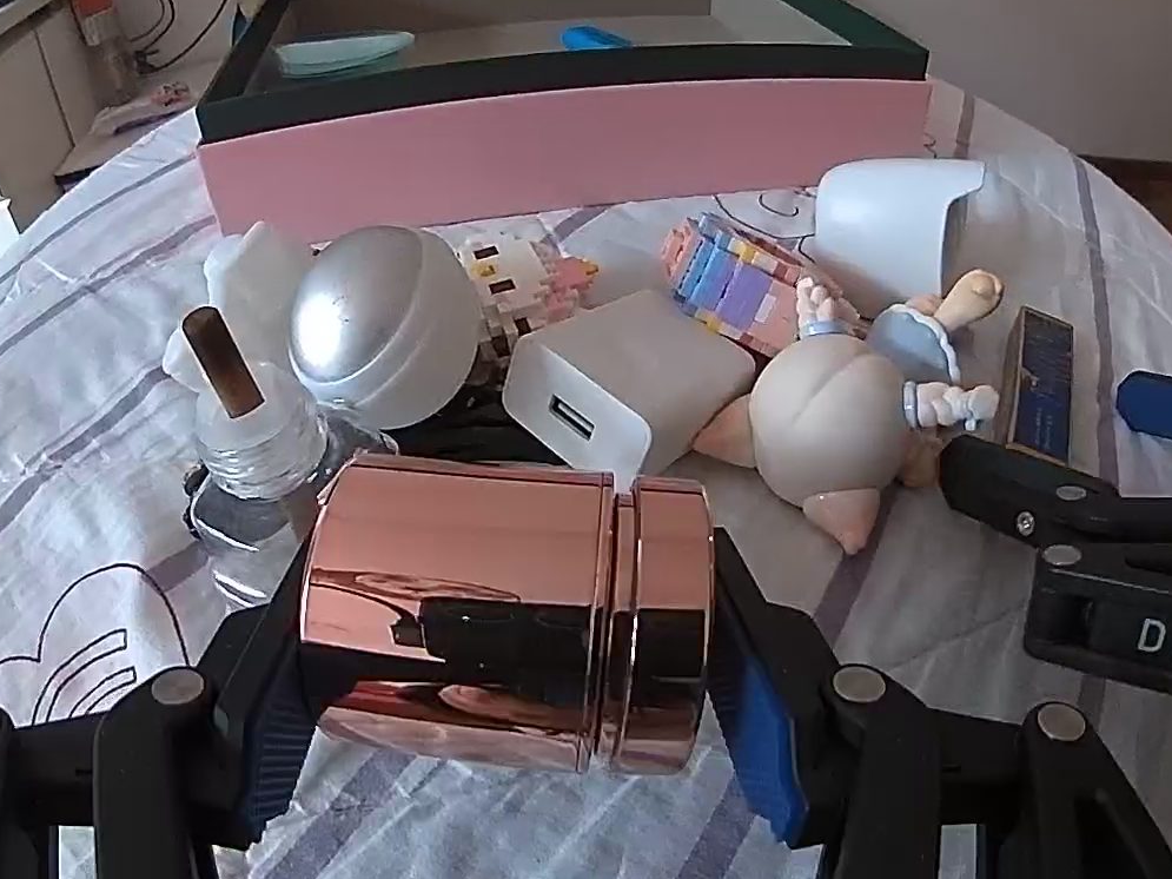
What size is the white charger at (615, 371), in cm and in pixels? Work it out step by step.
Actual size ≈ 4.0 cm
Endpoints: (564, 321), (690, 443)
Apparent size = √((690 − 564)² + (443 − 321)²) = 175 px
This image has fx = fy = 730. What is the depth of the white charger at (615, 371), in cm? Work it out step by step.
Distance from the camera = focal length × actual size / apparent size = 730 × 4.0 / 175 = 16.7 cm
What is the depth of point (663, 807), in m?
0.108
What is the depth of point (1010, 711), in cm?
11.0
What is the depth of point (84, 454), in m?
0.177
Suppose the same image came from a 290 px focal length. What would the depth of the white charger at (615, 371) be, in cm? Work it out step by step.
Distance from the camera = focal length × actual size / apparent size = 290 × 4.0 / 175 = 6.6 cm
